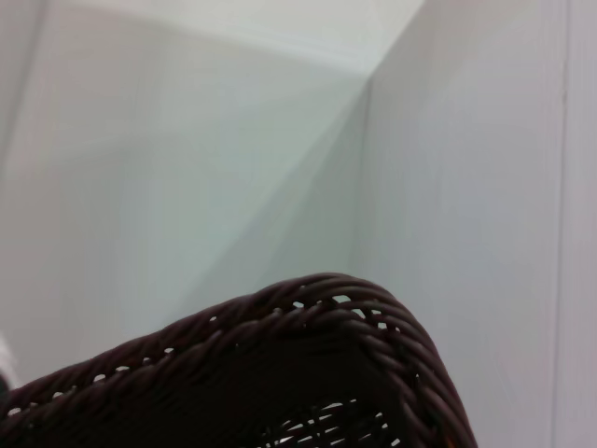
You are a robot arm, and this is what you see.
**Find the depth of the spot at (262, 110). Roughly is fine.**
The camera sees the spot at (262, 110) at a depth of 1313mm.

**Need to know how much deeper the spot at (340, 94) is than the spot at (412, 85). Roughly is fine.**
The distance from the camera to the spot at (340, 94) exceeds that to the spot at (412, 85) by 185mm.

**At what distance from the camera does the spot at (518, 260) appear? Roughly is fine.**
Relative to the camera, the spot at (518, 260) sits at a depth of 754mm.

